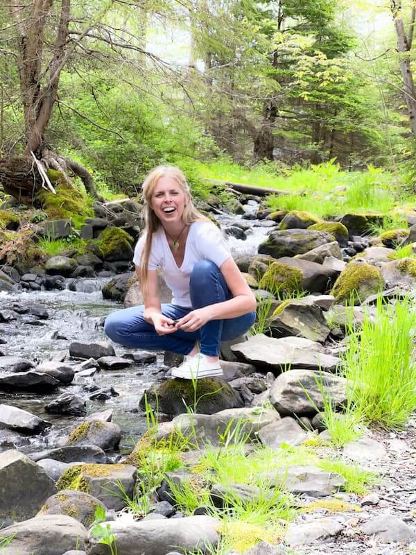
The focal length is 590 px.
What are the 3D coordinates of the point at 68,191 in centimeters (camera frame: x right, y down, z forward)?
(-236, -146, 1004)

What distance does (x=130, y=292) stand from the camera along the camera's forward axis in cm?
629

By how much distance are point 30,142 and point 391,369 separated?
321 inches

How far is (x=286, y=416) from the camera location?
9.91 feet

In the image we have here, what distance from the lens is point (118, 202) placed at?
10.9 metres

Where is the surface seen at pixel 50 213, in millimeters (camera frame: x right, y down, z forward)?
(-2524, -1031, 9555)

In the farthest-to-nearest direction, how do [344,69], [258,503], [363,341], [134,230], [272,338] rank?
[344,69]
[134,230]
[272,338]
[363,341]
[258,503]

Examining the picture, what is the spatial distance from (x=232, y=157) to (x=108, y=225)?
13485mm

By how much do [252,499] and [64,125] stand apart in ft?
30.3

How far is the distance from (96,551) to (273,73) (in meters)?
20.8

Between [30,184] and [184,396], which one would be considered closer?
[184,396]

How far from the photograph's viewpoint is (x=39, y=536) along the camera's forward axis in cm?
183

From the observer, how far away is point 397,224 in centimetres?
959

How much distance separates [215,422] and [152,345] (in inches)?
36.9

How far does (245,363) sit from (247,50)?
669cm

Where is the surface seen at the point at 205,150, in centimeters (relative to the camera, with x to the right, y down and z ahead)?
(-7, -367, 1725)

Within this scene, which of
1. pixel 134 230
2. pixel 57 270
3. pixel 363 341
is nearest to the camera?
pixel 363 341

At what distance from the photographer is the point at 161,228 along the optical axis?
3.45 metres

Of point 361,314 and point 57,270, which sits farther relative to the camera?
point 57,270

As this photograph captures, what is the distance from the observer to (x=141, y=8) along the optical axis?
325 inches

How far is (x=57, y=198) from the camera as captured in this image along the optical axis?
9.73 m

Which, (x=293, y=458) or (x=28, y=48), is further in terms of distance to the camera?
(x=28, y=48)

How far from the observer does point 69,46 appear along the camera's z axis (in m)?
8.77
